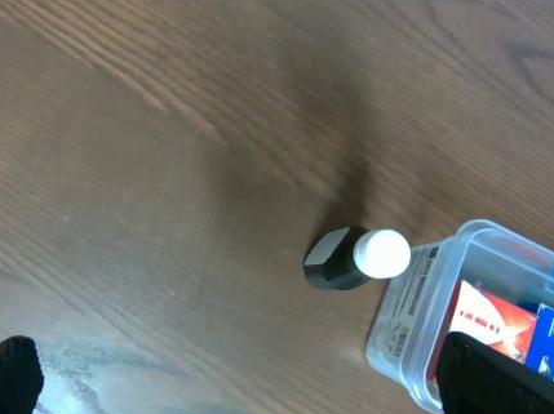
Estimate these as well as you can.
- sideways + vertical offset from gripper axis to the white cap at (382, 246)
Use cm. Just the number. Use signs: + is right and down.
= 9.4, 6.2
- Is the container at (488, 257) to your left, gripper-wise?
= No
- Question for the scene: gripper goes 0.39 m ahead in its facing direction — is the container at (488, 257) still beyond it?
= No
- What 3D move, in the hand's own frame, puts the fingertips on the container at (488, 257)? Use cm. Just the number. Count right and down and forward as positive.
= 19.8, 10.2, 19.9
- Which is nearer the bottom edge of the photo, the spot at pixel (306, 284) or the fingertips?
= The fingertips
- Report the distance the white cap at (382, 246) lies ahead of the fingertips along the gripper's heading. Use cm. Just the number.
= 15.0
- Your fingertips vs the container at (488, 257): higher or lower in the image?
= Lower
